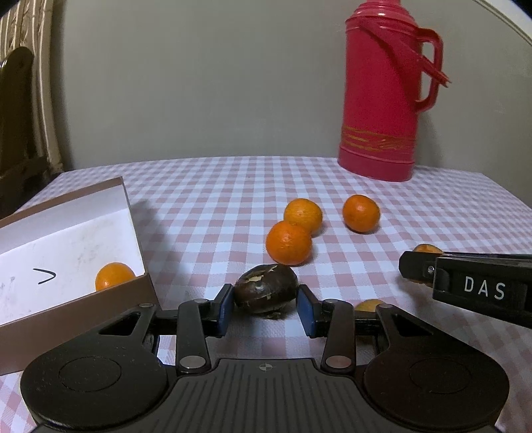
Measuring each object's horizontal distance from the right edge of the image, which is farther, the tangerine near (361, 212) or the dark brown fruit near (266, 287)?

the dark brown fruit

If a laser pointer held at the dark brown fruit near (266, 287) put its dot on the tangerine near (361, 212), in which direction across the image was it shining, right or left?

right

